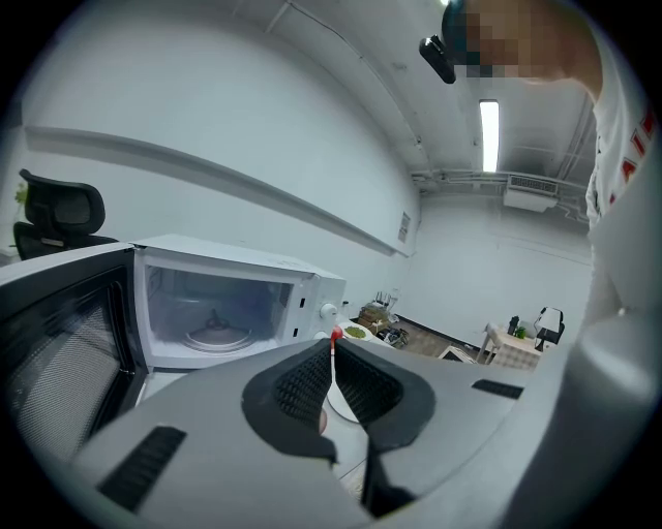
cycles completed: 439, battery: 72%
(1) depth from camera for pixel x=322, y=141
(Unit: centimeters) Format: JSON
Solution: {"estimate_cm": 129}
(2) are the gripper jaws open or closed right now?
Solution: The jaws are nearly closed, pinching a thin item with a red tip.
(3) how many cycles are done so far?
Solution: 439 cycles are completed.
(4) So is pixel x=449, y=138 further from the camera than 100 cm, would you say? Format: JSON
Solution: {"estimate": true}
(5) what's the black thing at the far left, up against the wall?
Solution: It's the back and headrest of a black office chair.
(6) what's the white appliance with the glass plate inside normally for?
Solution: It's a microwave, used for heating food.
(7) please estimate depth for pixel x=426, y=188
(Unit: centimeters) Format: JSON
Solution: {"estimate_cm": 280}
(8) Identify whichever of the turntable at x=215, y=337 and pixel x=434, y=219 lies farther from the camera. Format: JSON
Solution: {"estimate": "pixel x=434, y=219"}
